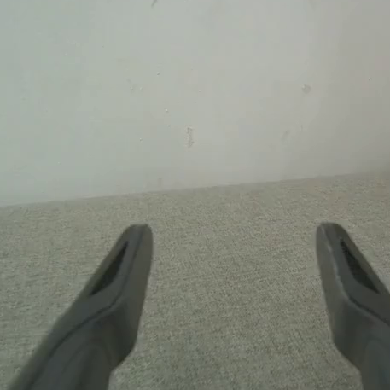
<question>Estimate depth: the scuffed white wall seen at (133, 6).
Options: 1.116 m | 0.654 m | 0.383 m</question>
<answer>0.383 m</answer>
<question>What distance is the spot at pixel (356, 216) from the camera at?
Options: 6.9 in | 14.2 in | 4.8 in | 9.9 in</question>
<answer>9.9 in</answer>
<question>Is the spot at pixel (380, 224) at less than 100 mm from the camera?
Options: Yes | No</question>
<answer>No</answer>
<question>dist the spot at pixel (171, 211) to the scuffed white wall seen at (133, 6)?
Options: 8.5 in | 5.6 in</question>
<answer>8.5 in</answer>
